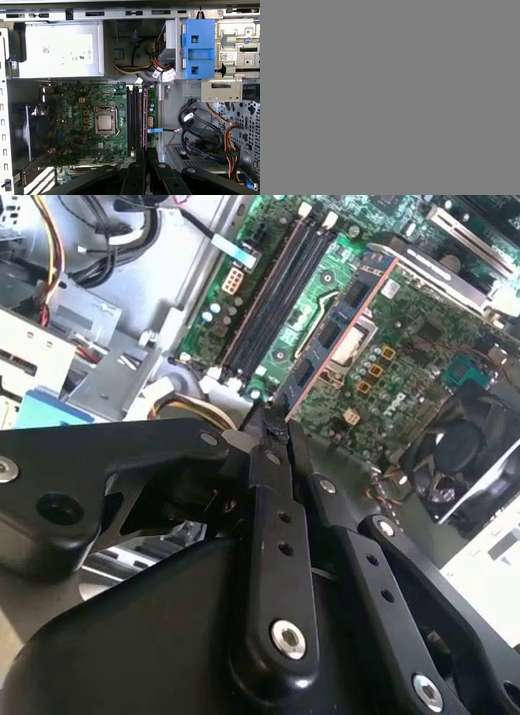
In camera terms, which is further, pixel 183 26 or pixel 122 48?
pixel 122 48

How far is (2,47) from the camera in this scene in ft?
0.794

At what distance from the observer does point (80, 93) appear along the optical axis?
0.401 m

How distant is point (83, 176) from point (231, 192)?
78 millimetres

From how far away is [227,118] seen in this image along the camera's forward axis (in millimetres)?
362

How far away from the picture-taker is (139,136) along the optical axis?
39.6 cm

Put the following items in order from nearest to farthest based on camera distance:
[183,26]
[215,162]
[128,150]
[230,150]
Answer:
[183,26] < [230,150] < [215,162] < [128,150]

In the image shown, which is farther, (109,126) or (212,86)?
(109,126)

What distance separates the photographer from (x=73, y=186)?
0.087m

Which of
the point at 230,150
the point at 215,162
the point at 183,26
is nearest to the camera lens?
the point at 183,26

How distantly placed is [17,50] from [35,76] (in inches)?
1.69

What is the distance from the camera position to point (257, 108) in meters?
0.269

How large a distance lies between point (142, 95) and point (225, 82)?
0.605ft

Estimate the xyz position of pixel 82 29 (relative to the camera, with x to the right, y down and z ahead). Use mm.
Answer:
(-69, -100, 252)

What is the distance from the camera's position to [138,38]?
39.9 centimetres

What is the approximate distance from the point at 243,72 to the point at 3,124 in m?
0.359

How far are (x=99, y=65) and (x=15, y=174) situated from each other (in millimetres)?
212

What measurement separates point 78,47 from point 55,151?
0.264 m

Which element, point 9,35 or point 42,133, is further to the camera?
point 42,133

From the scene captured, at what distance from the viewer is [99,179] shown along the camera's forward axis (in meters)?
0.094

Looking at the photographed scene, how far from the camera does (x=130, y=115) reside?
39.4 centimetres

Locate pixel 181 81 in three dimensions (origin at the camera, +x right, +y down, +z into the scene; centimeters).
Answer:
(8.6, -2.7, 28.6)

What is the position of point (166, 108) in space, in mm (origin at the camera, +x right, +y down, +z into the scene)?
(89, 27, 414)
